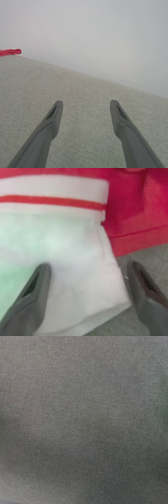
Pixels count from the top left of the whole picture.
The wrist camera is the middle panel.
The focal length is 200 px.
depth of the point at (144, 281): 85 mm
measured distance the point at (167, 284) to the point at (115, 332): 35 mm
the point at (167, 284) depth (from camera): 98 mm
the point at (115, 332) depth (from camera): 96 mm
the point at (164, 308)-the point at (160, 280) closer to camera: the point at (164, 308)
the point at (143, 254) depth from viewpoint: 103 mm
